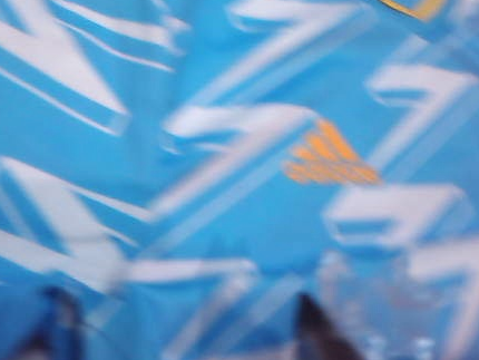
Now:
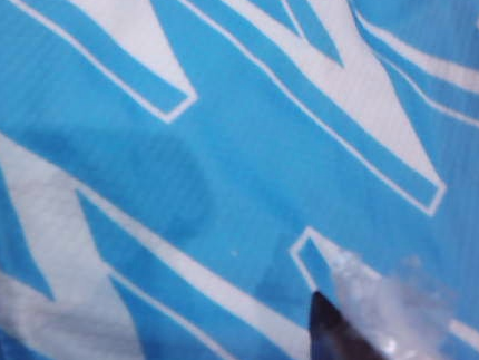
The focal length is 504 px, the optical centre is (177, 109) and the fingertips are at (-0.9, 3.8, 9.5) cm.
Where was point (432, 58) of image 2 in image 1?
[114, 19]
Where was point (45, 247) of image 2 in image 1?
out of view
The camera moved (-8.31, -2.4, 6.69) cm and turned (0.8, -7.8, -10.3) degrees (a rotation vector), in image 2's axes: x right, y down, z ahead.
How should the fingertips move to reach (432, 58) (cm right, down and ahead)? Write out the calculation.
Same point in image 1: (114, 19)
Lens distortion: small
With the camera's turn undone = (114, 19) rotated by (-0.8, 7.8, 10.3) degrees = (199, 23)
Parallax in x = 199 - 432 = -233 px
Pixels from centre = 199 - 177 = 22 px
Depth = (focal length × move right - pixels from centre × move ahead) / parallax = (504 × (-8.31) - 22 × 6.69) / (-233) = (-4188.24 - 147.18) / (-233) = -4335.42 / (-233) = 18.6 cm
Right of the camera = (x - centre x) × depth / focal length = (432 - 177) × 18.6 / 504 = 9.4 cm
Down from the camera = (y - centre y) × depth / focal length = (58 - 109) × 18.6 / 504 = -1.9 cm
From the fingertips = (right, down, depth) - fingertips = (9.4, -1.9, 18.6) - (-0.9, 3.8, 9.5) = (10.3, -5.7, 9.1) cm
If I closed now, would that point be between the fingertips? no
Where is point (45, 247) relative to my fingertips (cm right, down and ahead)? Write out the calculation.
Same point in image 1: out of view, so can't triangulate
Depth by eye ≈ 12.0 cm
Right of the camera = (x - centre x) × depth / focal length = (45 - 177) × 12.0 / 504 = -3.1 cm
Down from the camera = (y - centre y) × depth / focal length = (247 - 109) × 12.0 / 504 = 3.3 cm
From the fingertips = (right, down, depth) - fingertips = (-3.1, 3.3, 12.0) - (-0.9, 3.8, 9.5) = (-2.2, -0.5, 2.5) cm
If I closed now, would that point be between the fingertips? no
